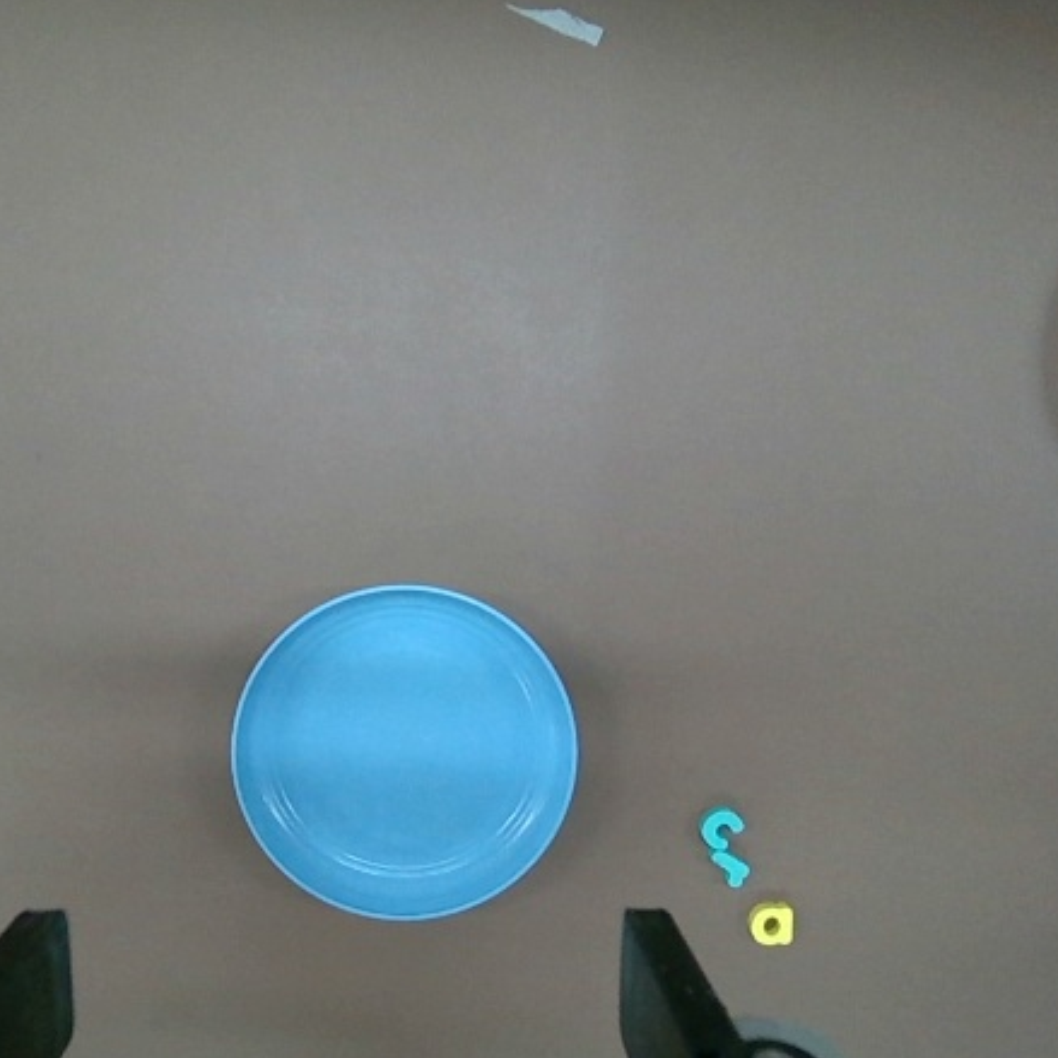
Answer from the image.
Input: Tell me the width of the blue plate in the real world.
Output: 20.0 centimeters
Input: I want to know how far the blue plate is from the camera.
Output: 55.6 centimeters
